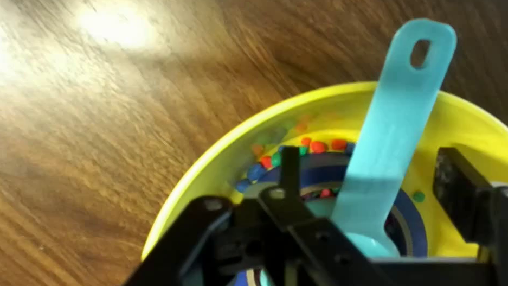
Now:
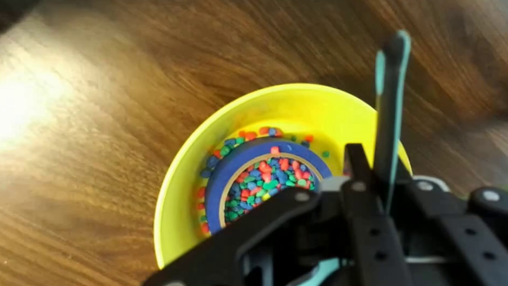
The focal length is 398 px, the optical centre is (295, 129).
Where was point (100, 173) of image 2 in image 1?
[107, 147]
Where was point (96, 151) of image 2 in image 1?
[109, 115]
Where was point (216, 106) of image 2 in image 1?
[286, 93]
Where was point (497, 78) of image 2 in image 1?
out of view
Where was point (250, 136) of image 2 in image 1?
[317, 148]
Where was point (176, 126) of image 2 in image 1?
[224, 108]
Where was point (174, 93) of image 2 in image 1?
[232, 60]
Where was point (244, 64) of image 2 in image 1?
[340, 43]
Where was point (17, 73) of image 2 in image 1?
out of view
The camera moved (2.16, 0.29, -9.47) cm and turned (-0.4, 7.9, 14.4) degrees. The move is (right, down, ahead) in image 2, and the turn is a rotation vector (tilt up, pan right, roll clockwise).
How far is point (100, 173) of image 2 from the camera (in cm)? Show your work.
Same point in image 1: (107, 147)
Lens distortion: small
With the camera's turn undone = (107, 147) rotated by (0.4, -7.9, -14.4) degrees = (47, 203)
Shift in x = 47 − 100 = -53 px
Pixels from centre = 47 − 295 = -248 px
Depth = (focal length × move right − pixels from centre × move ahead) / shift = (398 × 2.16 − (-248) × (-9.47)) / (-53) = (859.68 − 2348.56) / (-53) = -1488.88 / (-53) = 28.1 cm
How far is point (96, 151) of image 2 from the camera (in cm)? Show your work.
Same point in image 1: (109, 115)
Lens distortion: small
With the camera's turn undone = (109, 115) rotated by (0.4, -7.9, -14.4) degrees = (40, 169)
Shift in x = 40 − 96 = -56 px
Pixels from centre = 40 − 295 = -255 px
Depth = (focal length × move right − pixels from centre × move ahead) / shift = (398 × 2.16 − (-255) × (-9.47)) / (-56) = (859.68 − 2414.85) / (-56) = -1555.17 / (-56) = 27.8 cm
